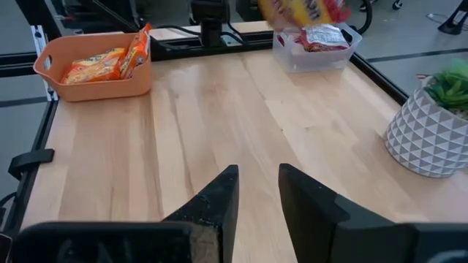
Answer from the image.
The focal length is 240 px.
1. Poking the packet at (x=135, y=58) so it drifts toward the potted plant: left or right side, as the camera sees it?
left
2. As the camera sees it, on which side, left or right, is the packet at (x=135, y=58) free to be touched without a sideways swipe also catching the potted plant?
left
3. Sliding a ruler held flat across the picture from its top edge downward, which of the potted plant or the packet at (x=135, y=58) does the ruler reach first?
the packet
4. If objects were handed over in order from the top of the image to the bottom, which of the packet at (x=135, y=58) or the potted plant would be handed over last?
the potted plant
